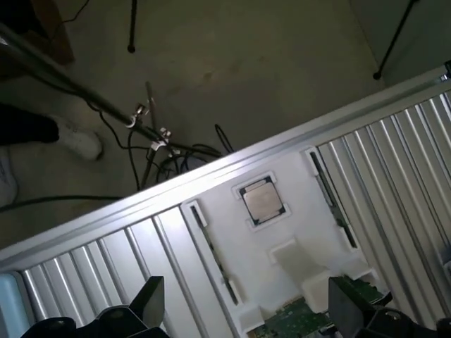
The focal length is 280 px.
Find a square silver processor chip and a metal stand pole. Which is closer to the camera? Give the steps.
Square silver processor chip: pixel (261, 196), depth ≈ 35.8 cm
Metal stand pole: pixel (378, 74), depth ≈ 125.5 cm
Comparison: 35.8 < 125.5
Closer to the camera: square silver processor chip
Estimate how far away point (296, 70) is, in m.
1.262
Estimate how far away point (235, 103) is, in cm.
124.1
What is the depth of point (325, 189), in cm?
35.7
